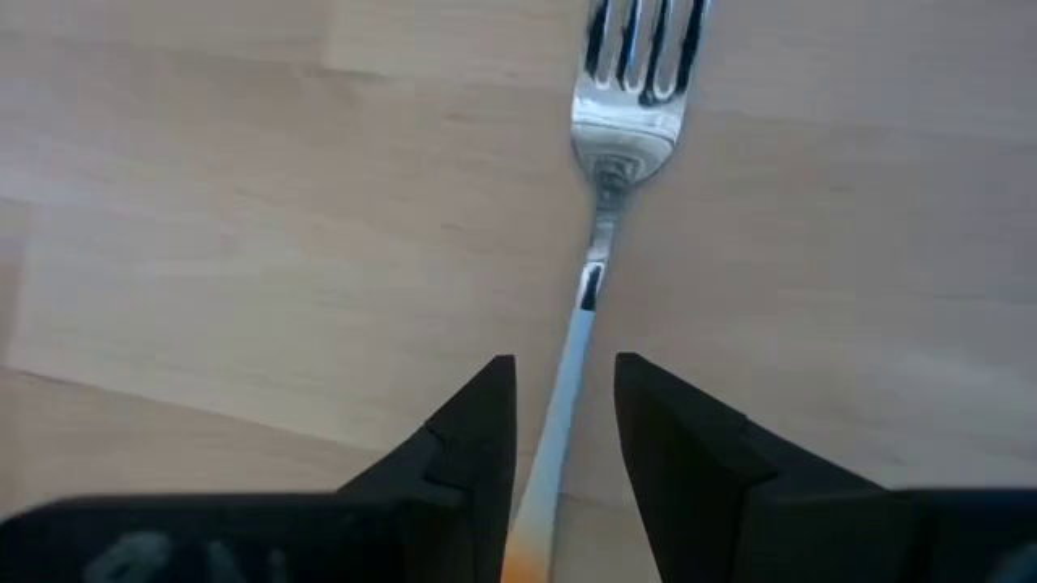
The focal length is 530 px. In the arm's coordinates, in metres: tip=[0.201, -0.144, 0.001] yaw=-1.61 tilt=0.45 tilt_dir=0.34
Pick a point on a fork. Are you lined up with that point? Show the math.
Fork: pixel (642, 31)
Spot straight below the gripper: (572, 372)
Offset right in the image ≈ 0.018 m
Offset up in the image ≈ 0.082 m
Image right, in the arm's axes = (cos(yaw), sin(yaw)) = (cos(-1.61), sin(-1.61)) = (-0.039, -0.999)
Image up, in the arm's axes = (-sin(yaw), cos(yaw)) = (0.999, -0.039)
Move = offset right × image right + offset up × image up = 0.018 × (-0.039, -0.999) + 0.082 × (0.999, -0.039) = (0.081, -0.021) m
Target = tip + move = (0.201, -0.144) + (0.081, -0.021) = (0.282, -0.165) m
Distance to move = √(0.081² + (-0.021)²) = 0.084 m
Lined up (within 0.02 m)? 0.084 ≥ 0.02, so no
